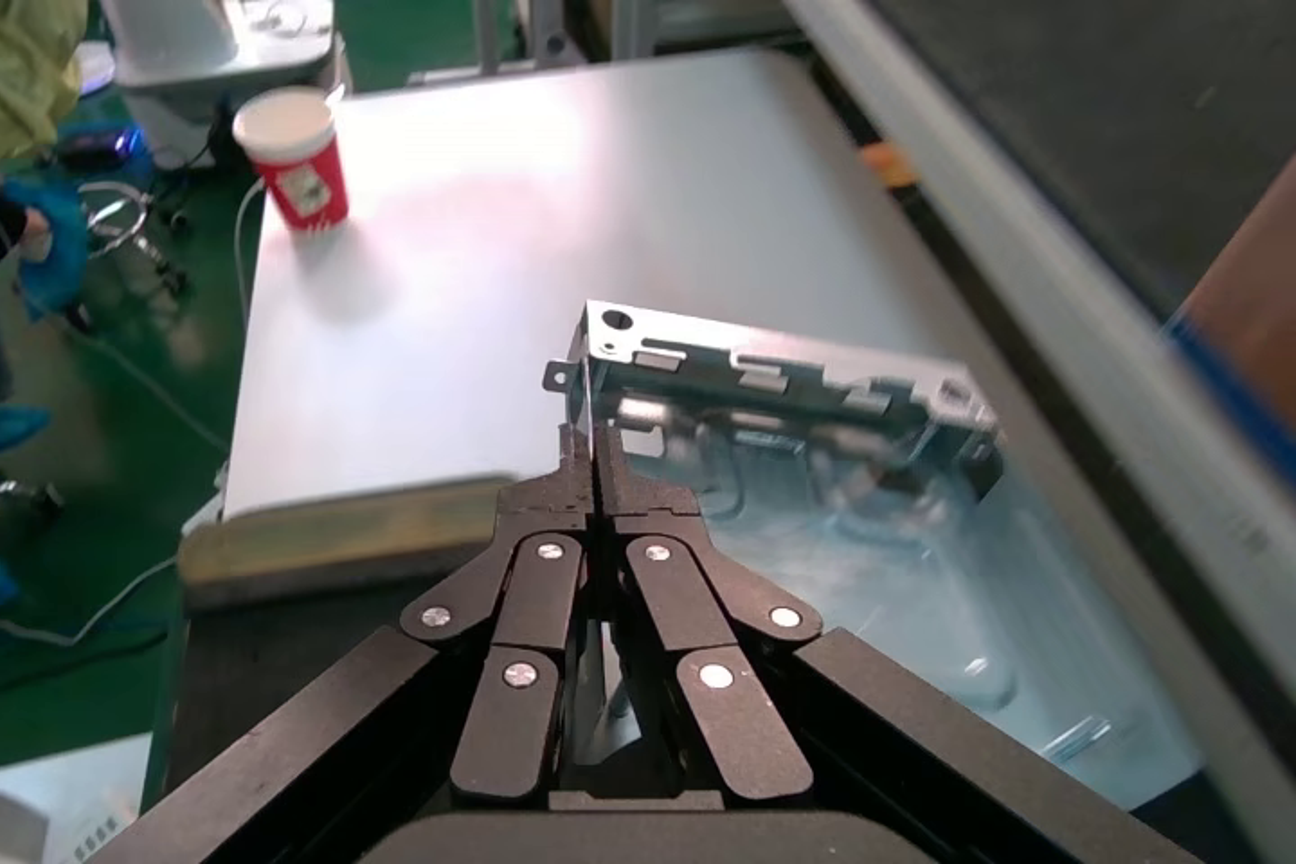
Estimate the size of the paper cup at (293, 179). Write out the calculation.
True span ≈ 11.8 cm
Endpoints: (276, 91), (303, 229)
Span in the image = √((303 - 276)² + (229 - 91)²) = 141 px
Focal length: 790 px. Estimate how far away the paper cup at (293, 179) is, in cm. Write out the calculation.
Depth = focal length · true span / span in the image = 790 · 11.8 / 141 = 66.1 cm
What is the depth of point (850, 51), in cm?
49.6
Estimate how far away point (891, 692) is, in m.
0.087
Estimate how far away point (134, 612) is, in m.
1.278
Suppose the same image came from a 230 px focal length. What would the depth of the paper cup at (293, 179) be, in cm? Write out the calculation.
Depth = focal length · true span / span in the image = 230 · 11.8 / 141 = 19.2 cm
